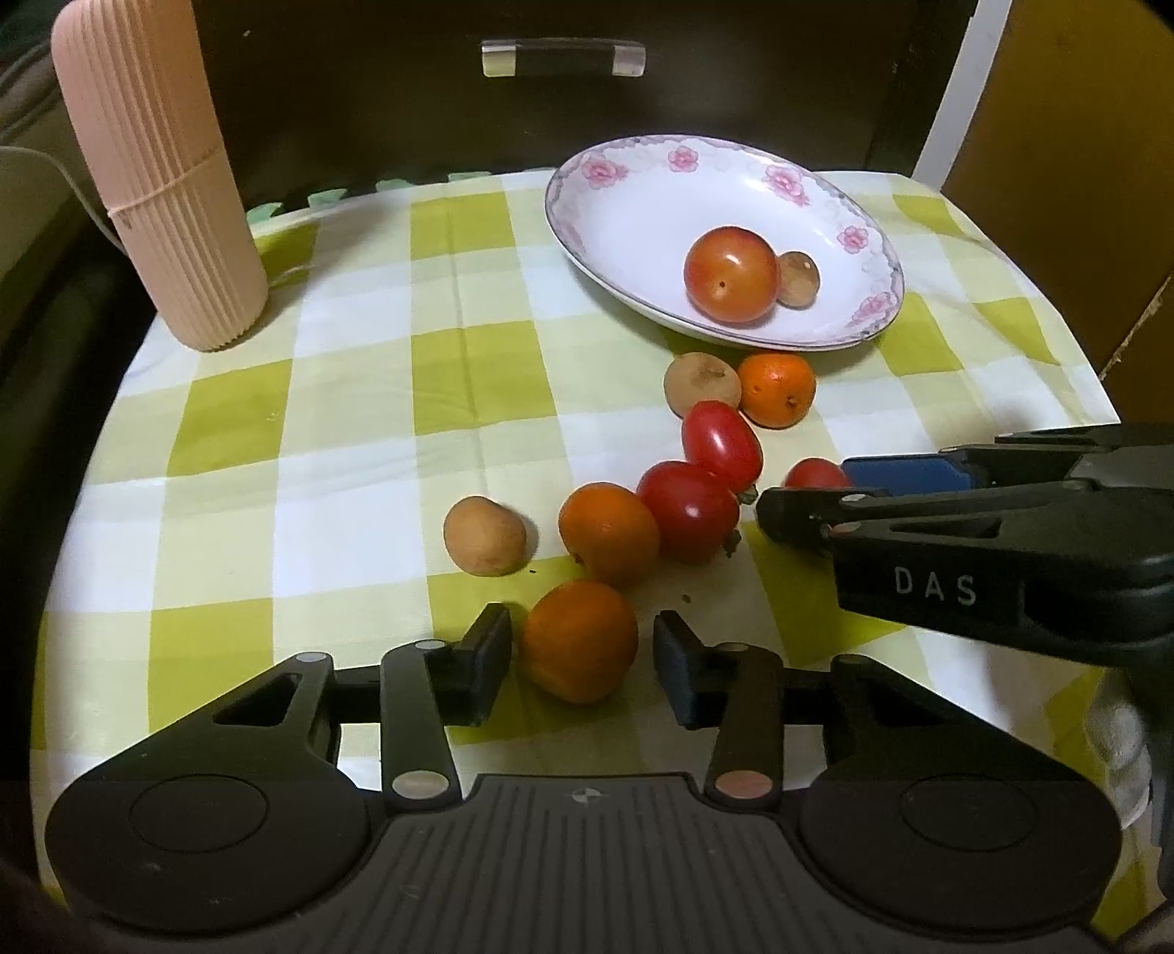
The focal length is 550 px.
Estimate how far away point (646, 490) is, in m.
0.179
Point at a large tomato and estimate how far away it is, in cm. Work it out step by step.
Pixel: (695, 508)
Edges: (672, 461), (711, 556)
Apparent span = sqrt((711 - 672)**2 + (556 - 461)**2) = 103 px
Physical span ~ 3.4 cm
Distance = focal length * physical span / apparent span = 550 * 3.4 / 103 = 18.2 cm
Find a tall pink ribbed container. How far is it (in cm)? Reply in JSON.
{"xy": [213, 286], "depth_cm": 19.1}
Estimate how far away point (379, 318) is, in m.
0.235
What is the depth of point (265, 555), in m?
0.174
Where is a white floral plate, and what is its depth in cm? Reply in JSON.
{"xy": [629, 207], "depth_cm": 27.6}
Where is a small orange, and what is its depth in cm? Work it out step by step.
Pixel: (577, 647)
Edges: (550, 693), (608, 587)
Apparent span = sqrt((608 - 550)**2 + (693 - 587)**2) = 121 px
Physical span ~ 3.5 cm
Distance = focal length * physical span / apparent span = 550 * 3.5 / 121 = 15.9 cm
